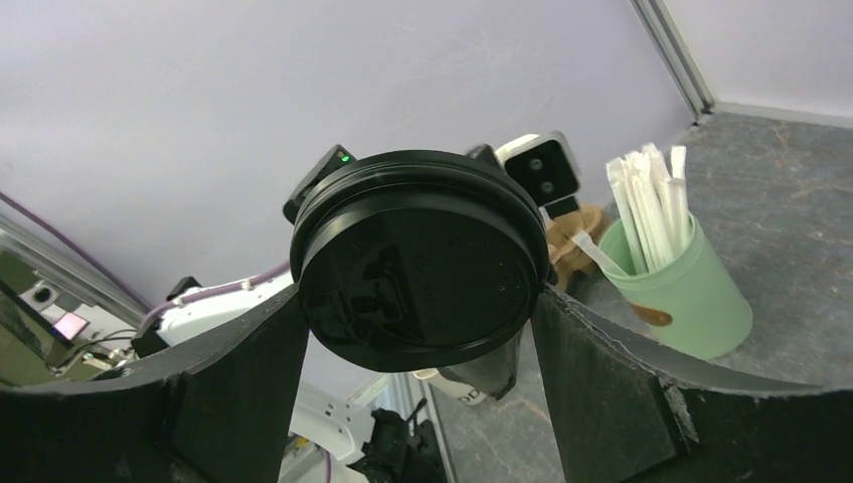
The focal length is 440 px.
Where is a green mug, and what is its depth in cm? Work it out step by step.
Position in the image: (685, 297)
Edges: (634, 310), (718, 258)
Size in pixels = √((718 - 634)² + (310 - 258)²) = 99 px
Physical size ≈ 9.9 cm
Distance from the camera = focal length × physical size / size in pixels = 440 × 9.9 / 99 = 44.0 cm
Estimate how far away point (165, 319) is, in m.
0.445
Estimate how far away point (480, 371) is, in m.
0.210
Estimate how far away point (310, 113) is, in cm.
71.0
